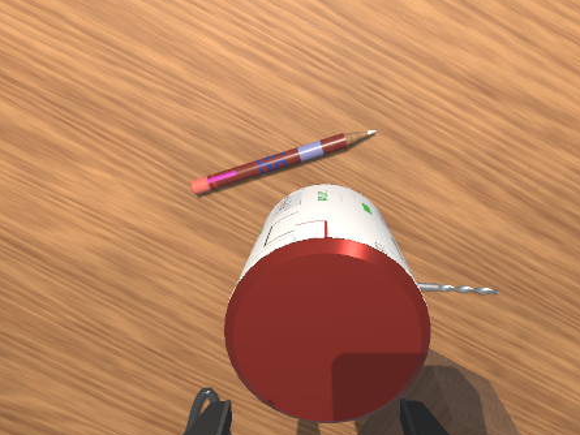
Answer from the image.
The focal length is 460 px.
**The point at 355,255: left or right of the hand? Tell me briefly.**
Easy: right.

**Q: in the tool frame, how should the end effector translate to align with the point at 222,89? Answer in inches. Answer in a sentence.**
Go 1.9 in left and 3.3 in up.

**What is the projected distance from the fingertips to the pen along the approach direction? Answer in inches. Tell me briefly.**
About 5.7 in, forward only.

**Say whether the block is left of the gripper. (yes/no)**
No.

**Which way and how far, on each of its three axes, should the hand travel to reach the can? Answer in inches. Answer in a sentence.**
Move 0.2 in right, 0.3 in up and 1.8 in forward.

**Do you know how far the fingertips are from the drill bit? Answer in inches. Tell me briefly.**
6.8 in away.

